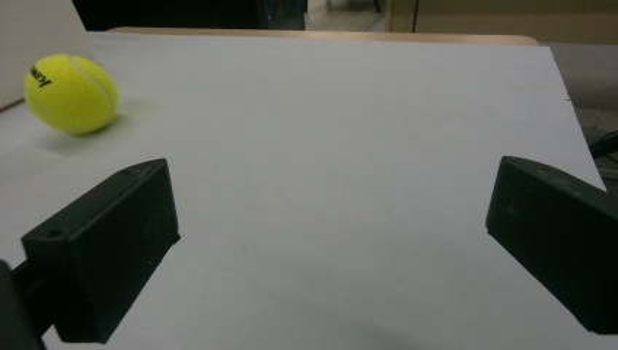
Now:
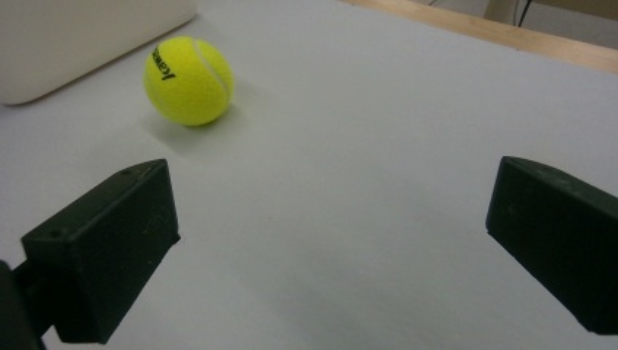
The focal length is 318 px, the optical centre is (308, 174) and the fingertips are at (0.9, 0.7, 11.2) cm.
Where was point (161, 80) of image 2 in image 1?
[38, 88]
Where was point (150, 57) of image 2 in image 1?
[29, 73]
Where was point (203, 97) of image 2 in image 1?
[83, 98]
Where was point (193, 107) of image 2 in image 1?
[74, 108]
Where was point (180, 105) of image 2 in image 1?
[60, 108]
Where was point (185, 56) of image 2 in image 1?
[60, 64]
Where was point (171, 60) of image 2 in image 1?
[46, 69]
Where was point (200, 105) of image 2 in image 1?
[81, 106]
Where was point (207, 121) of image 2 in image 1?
[96, 128]
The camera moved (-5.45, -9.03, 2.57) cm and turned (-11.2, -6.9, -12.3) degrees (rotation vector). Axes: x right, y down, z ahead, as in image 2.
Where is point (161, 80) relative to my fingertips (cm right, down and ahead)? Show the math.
Match in image 1: (38, 88)
Lens distortion: small
Without the rotation = (38, 88) rotated by (11.2, 6.9, 12.3) degrees = (108, -25)
Shift in y = -25 - 80 = -105 px
Pixels from centre = -25 - 174 = -199 px
Depth = (focal length * move down - pixels from centre * move ahead) / shift = (318 * (-9.03) - (-199) * 2.57) / (-105) = (-2871.54 - (-511.43)) / (-105) = -2360.11 / (-105) = 22.5 cm
Right of the camera = (x - centre x) * depth / focal length = (161 - 308) * 22.5 / 318 = -10.4 cm
Down from the camera = (y - centre y) * depth / focal length = (80 - 174) * 22.5 / 318 = -6.7 cm
Offset = (right, down, depth) - fingertips = (-10.4, -6.7, 22.5) - (0.9, 0.7, 11.2) = (-11.3, -7.4, 11.3) cm
Between the fingers? no
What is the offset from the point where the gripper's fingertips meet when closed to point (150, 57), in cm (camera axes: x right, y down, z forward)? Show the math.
Match in image 1: (29, 73)
Lens distortion: small
Without the rotation = (29, 73) rotated by (11.2, 6.9, 12.3) degrees = (101, -43)
Shift in y = -43 - 57 = -100 px
Pixels from centre = -43 - 174 = -217 px
Depth = (focal length * move down - pixels from centre * move ahead) / shift = (318 * (-9.03) - (-217) * 2.57) / (-100) = (-2871.54 - (-557.69)) / (-100) = -2313.85 / (-100) = 23.1 cm
Right of the camera: about -11.6 cm
Down from the camera: about -8.6 cm
Offset = (right, down, depth) - fingertips = (-11.6, -8.6, 23.1) - (0.9, 0.7, 11.2) = (-12.5, -9.3, 11.9) cm
Between the fingers? no
